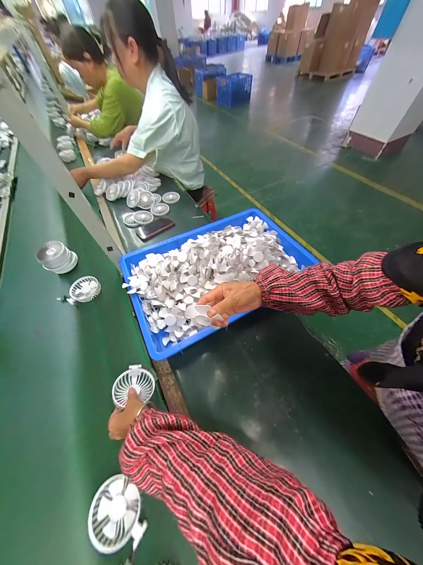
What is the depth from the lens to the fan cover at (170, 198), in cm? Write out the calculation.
Edge pixels: (161, 197), (180, 197)
Real size across the line of sight ≈ 9.7 cm
Size in pixels = 180 - 161 = 19 px
Focal length ≈ 180 px
Depth = focal length * real size / size in pixels = 180 * 9.7 / 19 = 91.9 cm
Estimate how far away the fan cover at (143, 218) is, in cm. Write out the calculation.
Edge pixels: (133, 217), (153, 217)
Real size across the line of sight ≈ 9.4 cm
Size in pixels = 153 - 133 = 20 px
Depth = focal length * real size / size in pixels = 180 * 9.4 / 20 = 84.6 cm
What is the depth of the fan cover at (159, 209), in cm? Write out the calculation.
Edge pixels: (150, 209), (169, 209)
Real size across the line of sight ≈ 9.6 cm
Size in pixels = 169 - 150 = 19 px
Depth = focal length * real size / size in pixels = 180 * 9.6 / 19 = 90.9 cm
